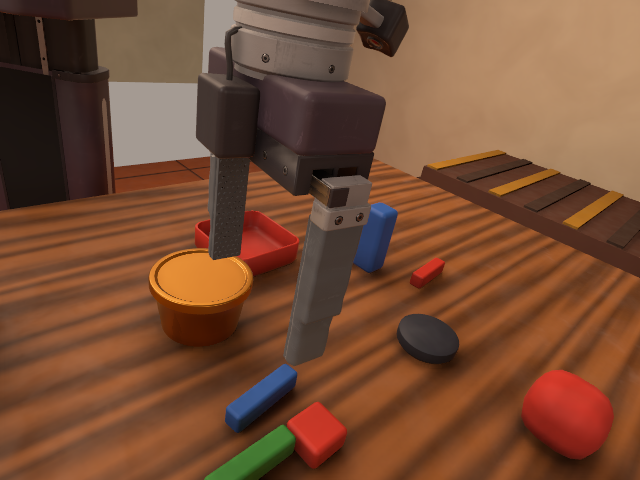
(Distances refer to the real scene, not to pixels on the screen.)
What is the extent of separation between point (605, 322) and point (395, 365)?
31.6cm

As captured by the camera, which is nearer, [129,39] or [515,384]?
[515,384]

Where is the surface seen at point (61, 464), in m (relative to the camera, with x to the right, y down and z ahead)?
(-0.165, 0.144, 0.268)

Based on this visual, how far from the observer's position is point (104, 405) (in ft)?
1.015

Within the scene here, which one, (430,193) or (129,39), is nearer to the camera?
(430,193)

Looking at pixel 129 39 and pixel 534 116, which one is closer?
pixel 534 116

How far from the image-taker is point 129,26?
4.390 meters

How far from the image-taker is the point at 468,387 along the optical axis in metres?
0.389

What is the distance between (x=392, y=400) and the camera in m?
0.360

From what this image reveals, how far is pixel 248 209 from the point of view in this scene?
63.0 centimetres

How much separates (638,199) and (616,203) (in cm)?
42.0

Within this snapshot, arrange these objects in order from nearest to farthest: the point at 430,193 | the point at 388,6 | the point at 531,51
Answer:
the point at 388,6
the point at 430,193
the point at 531,51

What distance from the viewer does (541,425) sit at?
33.1 centimetres

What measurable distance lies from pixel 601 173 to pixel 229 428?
94.95 inches

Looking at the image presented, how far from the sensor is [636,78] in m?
1.953

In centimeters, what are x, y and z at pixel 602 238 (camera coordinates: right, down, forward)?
(93.5, -0.5, 139.0)

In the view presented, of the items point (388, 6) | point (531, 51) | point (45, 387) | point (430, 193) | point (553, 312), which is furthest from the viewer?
point (531, 51)

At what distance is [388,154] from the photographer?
303.0cm

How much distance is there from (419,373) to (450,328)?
0.220ft

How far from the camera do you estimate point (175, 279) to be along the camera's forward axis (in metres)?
0.366

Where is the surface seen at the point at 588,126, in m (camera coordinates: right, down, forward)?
(1.362, -0.576, 2.130)

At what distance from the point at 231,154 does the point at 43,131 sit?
0.785 m

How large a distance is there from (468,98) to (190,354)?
2.568 meters
